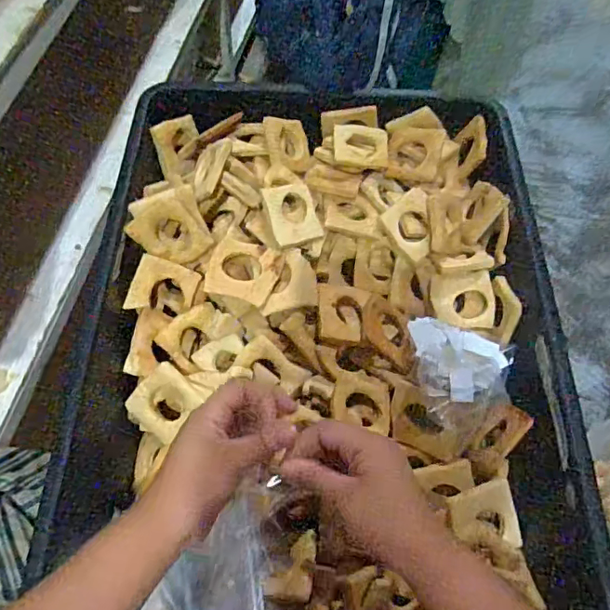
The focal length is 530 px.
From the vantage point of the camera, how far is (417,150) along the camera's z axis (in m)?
0.547

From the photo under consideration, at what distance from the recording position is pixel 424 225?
52.9 cm

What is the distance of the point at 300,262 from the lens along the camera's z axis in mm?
495

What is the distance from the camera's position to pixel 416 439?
0.468 metres

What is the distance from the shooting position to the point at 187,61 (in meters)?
0.929

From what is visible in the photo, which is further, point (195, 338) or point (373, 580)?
point (195, 338)

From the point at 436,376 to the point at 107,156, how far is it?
54.8 cm

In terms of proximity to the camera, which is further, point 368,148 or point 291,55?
point 291,55

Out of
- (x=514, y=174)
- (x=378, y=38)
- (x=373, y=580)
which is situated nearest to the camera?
(x=373, y=580)

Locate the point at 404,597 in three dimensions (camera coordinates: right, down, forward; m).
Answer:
(0.077, 0.227, 0.414)

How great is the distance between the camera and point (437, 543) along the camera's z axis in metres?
0.429

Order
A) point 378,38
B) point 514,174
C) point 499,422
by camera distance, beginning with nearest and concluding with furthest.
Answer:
point 499,422 < point 514,174 < point 378,38

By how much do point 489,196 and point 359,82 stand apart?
0.487 metres

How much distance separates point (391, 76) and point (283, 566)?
0.814 metres

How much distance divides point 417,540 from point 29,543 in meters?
0.312

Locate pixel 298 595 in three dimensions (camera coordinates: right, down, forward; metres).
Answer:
(-0.005, 0.226, 0.415)

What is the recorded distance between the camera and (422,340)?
1.506 feet

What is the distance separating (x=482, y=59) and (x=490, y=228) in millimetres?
536

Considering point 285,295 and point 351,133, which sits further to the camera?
point 351,133

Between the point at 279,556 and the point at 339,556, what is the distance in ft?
0.159

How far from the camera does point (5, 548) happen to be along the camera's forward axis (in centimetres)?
41.3

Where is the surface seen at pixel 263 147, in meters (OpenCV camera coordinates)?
(-0.043, -0.163, 0.554)

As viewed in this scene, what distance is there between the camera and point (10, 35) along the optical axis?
50.2cm
